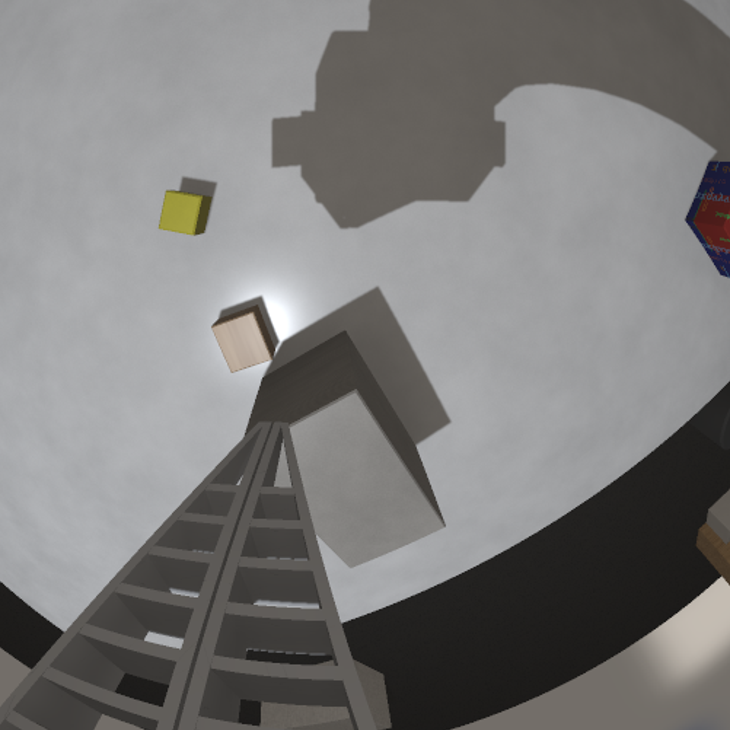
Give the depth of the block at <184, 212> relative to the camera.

16.8 centimetres.

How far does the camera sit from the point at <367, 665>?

177.4 centimetres.

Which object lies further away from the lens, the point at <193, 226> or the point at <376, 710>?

The point at <376, 710>.

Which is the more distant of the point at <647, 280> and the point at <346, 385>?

The point at <647, 280>.

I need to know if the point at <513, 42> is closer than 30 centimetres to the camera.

Yes.

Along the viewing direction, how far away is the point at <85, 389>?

21.8 centimetres.

